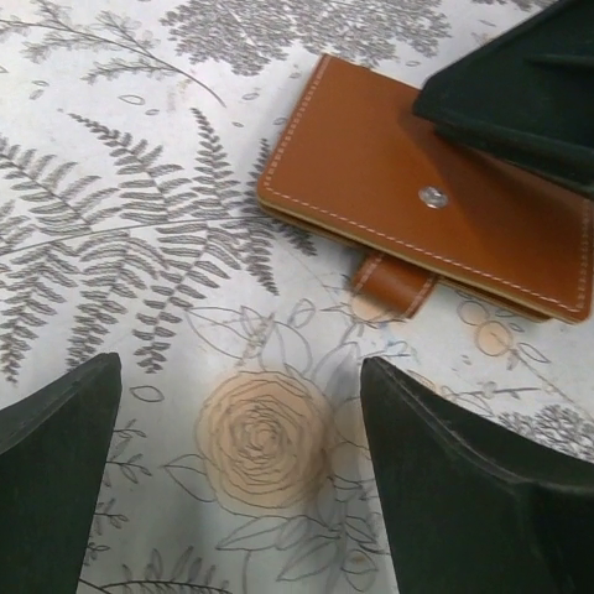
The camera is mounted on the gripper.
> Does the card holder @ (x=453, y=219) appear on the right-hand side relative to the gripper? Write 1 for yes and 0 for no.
1
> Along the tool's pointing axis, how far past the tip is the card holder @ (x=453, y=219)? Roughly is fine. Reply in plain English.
It's 4 cm.
